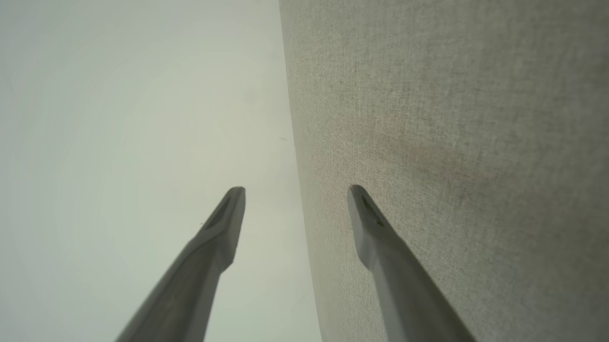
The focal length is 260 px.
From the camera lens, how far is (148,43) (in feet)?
1.573

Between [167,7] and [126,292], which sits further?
[126,292]

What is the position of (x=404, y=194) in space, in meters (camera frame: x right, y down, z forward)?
(0.052, 0.012, 0.131)

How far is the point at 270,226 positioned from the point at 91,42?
52.5 cm

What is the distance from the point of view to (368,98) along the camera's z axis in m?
0.148

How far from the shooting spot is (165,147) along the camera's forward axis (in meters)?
0.544

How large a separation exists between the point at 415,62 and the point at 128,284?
795 mm

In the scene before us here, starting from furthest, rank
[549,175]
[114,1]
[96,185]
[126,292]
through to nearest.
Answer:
1. [126,292]
2. [96,185]
3. [114,1]
4. [549,175]

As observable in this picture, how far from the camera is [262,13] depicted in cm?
51.0

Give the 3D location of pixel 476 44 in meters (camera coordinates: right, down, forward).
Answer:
(0.058, -0.042, 0.086)

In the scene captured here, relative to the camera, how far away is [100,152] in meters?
0.513

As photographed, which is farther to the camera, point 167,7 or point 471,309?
point 167,7

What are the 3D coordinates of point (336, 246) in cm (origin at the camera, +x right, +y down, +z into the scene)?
(3.1, 7.3, 24.0)

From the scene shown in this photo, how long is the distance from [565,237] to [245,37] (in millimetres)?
564

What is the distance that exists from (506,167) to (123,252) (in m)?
0.744

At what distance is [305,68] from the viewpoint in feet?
0.830

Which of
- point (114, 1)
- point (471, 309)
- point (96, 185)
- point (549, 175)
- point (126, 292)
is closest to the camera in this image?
point (549, 175)

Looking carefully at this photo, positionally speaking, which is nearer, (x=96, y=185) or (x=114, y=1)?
(x=114, y=1)

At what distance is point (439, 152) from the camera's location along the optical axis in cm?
10.7

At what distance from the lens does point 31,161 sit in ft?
1.570

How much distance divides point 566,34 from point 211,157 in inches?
22.97

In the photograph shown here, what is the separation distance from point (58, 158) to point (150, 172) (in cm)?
16.6

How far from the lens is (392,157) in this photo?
0.136 metres
